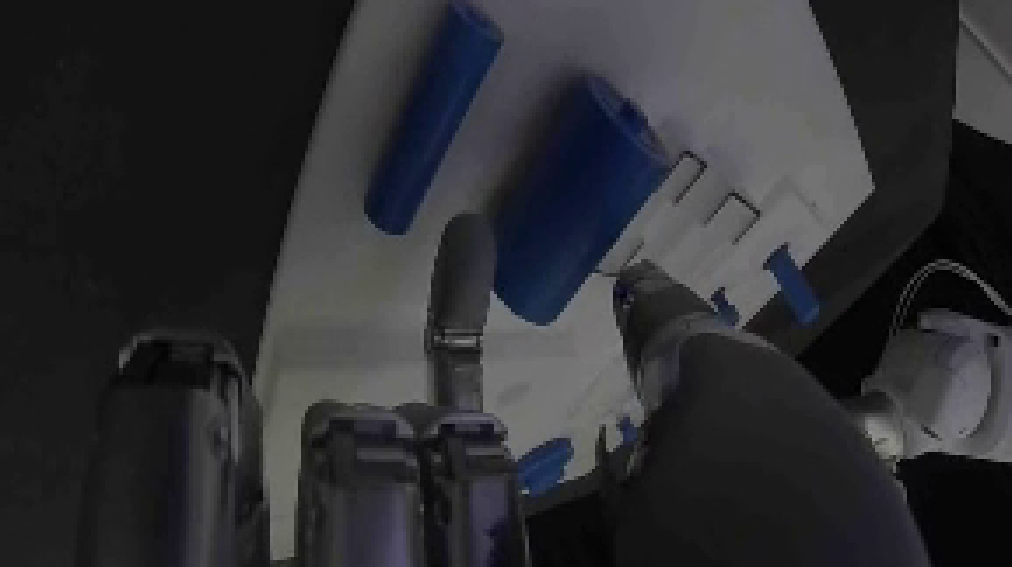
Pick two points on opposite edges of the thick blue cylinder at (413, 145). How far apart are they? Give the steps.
Real size ≈ 4.8 cm
Endpoints: (375, 221), (479, 14)
Size in pixels = √((479 - 375)² + (221 - 14)²) = 232 px
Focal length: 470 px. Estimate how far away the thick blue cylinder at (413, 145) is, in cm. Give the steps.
Distance from the camera = focal length × real size / size in pixels = 470 × 4.8 / 232 = 9.7 cm
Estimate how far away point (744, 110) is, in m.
0.168
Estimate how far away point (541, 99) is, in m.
0.124
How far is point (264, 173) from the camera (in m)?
0.104
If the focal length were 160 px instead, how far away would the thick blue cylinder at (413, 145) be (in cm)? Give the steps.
Distance from the camera = focal length × real size / size in pixels = 160 × 4.8 / 232 = 3.3 cm
